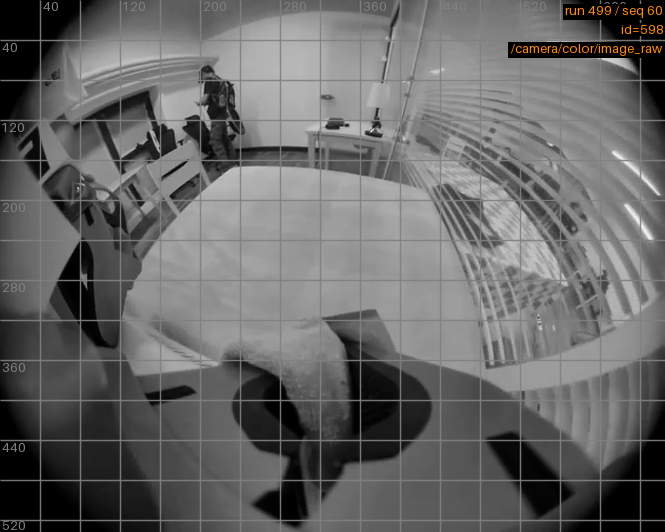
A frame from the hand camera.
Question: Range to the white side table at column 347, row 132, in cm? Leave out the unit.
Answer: 95.5

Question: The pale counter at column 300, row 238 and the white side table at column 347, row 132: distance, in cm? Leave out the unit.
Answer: 118.8

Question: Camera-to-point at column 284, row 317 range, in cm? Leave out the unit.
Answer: 17.8

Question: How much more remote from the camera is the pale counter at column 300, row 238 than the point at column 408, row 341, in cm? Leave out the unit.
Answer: 7.9

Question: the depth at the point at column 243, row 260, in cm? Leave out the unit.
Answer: 21.7

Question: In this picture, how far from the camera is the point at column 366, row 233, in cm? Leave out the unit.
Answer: 26.9

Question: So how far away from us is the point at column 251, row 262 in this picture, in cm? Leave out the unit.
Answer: 21.7

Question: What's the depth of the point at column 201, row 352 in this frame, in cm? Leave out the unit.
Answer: 13.9

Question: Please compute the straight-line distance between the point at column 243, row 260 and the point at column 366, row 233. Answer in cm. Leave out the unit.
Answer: 20.5

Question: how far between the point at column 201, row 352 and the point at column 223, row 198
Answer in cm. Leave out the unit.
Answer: 32.5

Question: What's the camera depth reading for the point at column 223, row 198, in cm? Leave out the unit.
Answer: 30.6

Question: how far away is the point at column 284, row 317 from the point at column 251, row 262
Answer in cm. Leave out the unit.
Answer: 10.0

